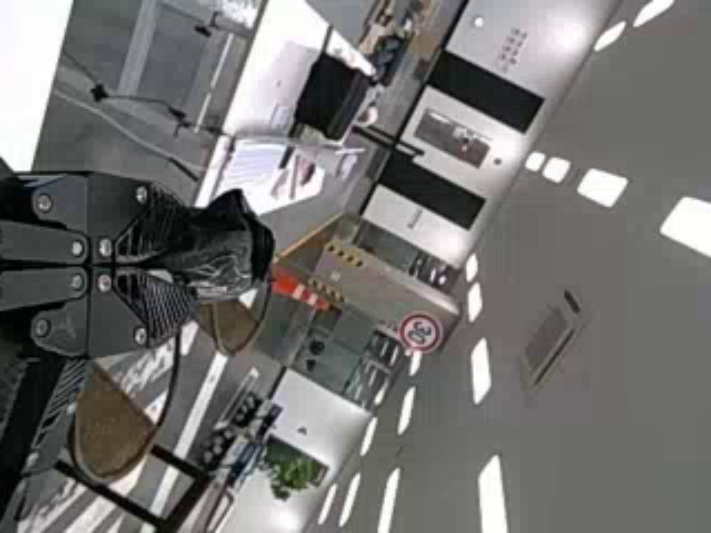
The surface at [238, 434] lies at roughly 7.307 meters from the camera.
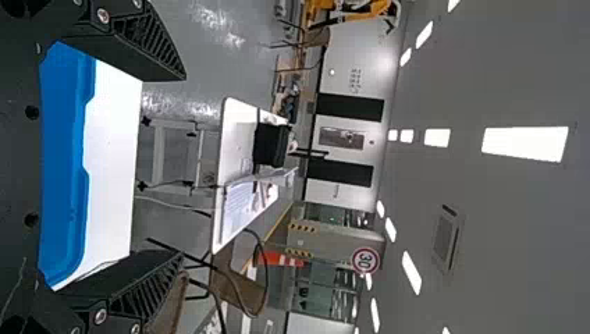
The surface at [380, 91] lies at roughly 8.425 meters from the camera.
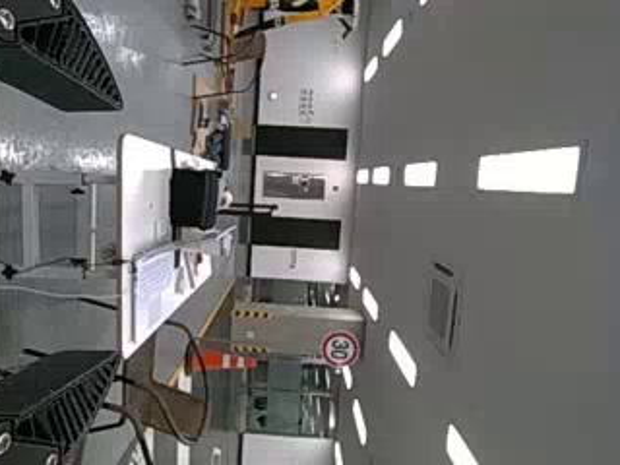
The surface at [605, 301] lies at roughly 2.191 meters from the camera.
